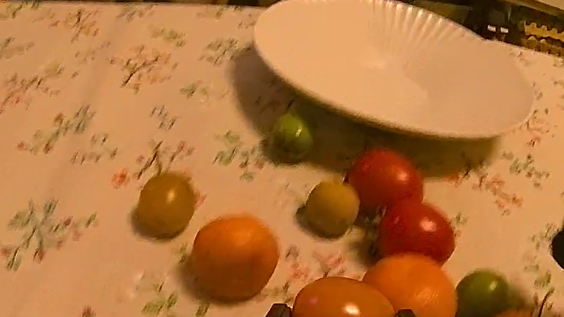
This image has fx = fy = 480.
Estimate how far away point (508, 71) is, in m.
0.362
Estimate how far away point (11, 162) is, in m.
0.227
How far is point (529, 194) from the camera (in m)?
0.309
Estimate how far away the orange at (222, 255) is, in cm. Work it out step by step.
Physical size ≈ 3.6 cm
Endpoints: (192, 244), (273, 273)
Size in pixels = √((273 - 192)² + (273 - 244)²) = 86 px
Distance from the camera = focal length · physical size / size in pixels = 480 · 3.6 / 86 = 20.1 cm
